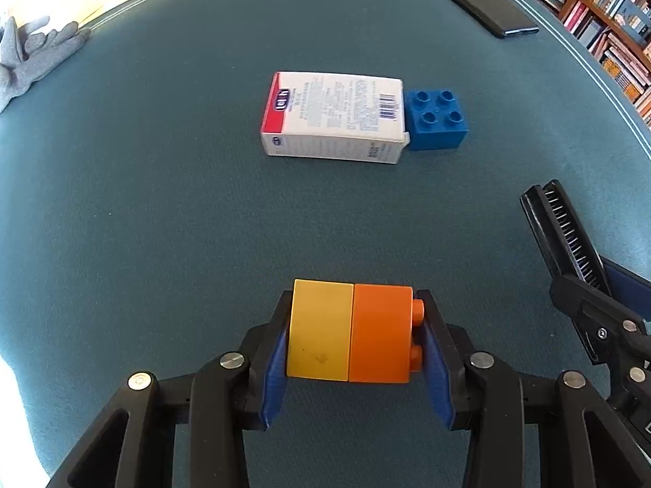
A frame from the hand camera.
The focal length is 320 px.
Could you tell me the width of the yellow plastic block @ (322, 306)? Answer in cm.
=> 1.9 cm
